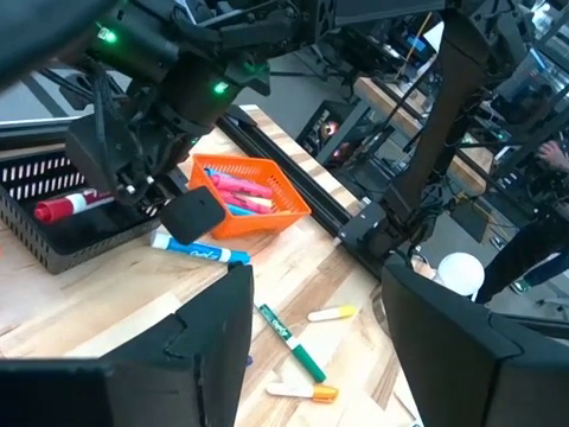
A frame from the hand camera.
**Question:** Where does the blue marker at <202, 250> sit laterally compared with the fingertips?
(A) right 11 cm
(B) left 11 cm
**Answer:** (B)

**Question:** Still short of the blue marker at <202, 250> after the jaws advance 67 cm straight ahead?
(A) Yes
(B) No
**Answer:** (B)

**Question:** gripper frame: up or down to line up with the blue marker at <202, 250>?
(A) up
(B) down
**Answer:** (B)

